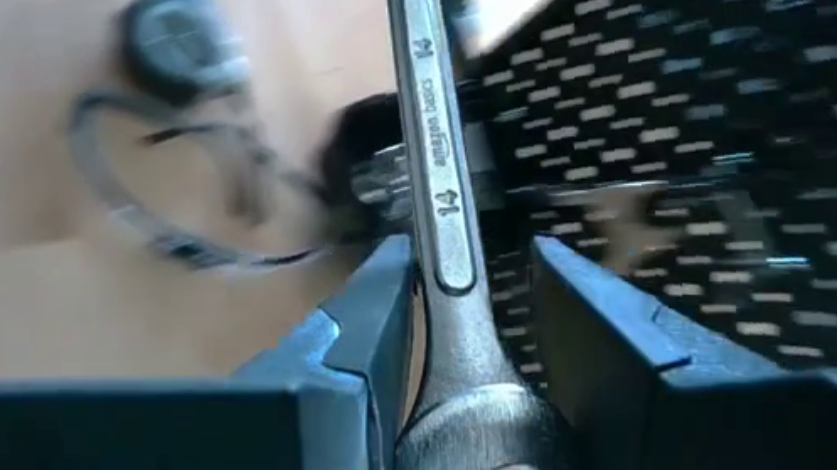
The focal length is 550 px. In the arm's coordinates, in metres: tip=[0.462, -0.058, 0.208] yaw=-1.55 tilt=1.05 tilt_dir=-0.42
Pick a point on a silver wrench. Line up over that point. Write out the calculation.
Silver wrench: at (426, 64)
Going straight down, the gripper lands at: (172, 396)
Gap right in the picture ≈ -0.021 m (as if seen from straight overhead; perspective puts the point's pixel right of the landing spot)
Gap up in the picture ≈ 0.031 m
Picture right, in the arm's axes = (cos(yaw), sin(yaw)) = (cos(-1.55), sin(-1.55)) = (0.021, -1.000)
Picture up, in the arm's axes = (-sin(yaw), cos(yaw)) = (1.000, 0.021)
Move = gap right × picture right + gap up × picture up = -0.021 × (0.021, -1.000) + 0.031 × (1.000, 0.021) = (0.031, 0.022) m
Goal = tip + move = (0.462, -0.058) + (0.031, 0.022) = (0.493, -0.036) m
Distance to move = √(0.031² + 0.022²) = 0.038 m
Already lined up (within 0.02 m)? 0.038 ≥ 0.02, so no
